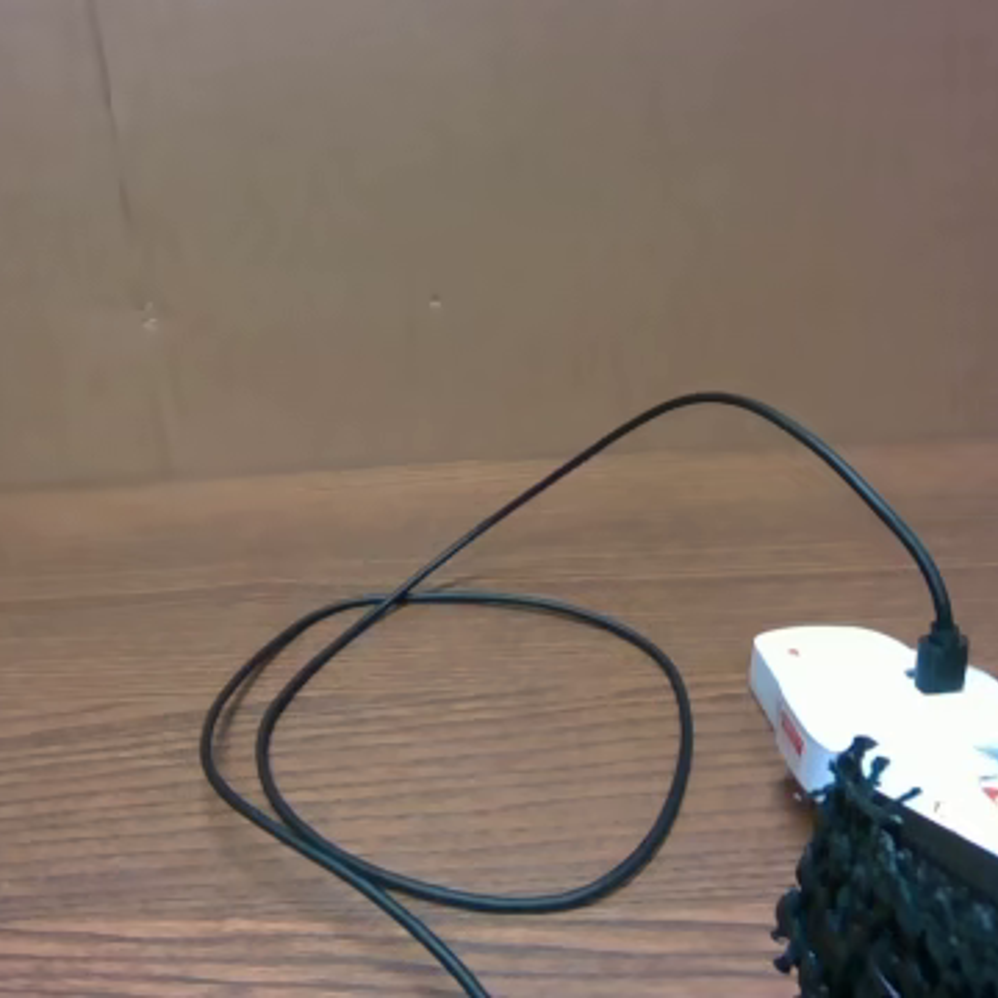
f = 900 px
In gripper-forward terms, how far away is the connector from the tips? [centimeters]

Roughly 17.2 cm ahead of the tips.

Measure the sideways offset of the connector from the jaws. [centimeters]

Close to 18.2 cm right.

